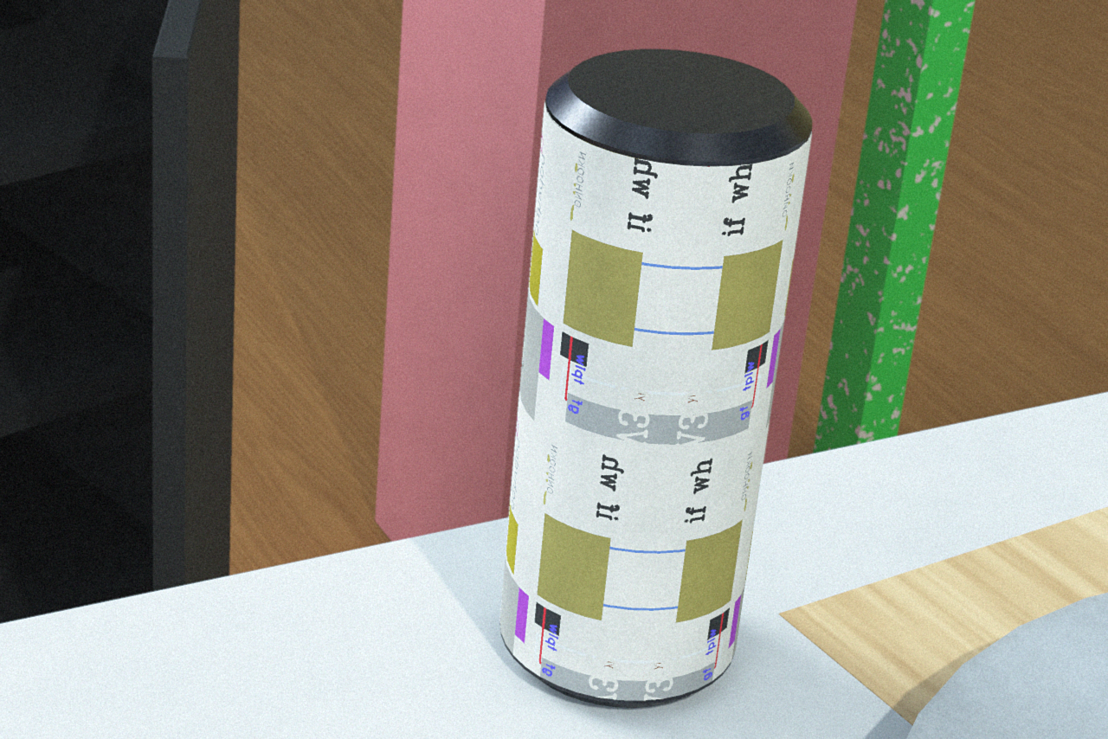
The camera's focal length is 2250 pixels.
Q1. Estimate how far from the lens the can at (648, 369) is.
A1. 17.4 in

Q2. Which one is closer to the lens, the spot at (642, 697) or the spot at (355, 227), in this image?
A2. the spot at (642, 697)

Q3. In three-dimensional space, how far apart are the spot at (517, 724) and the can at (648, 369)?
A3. 3.4 in

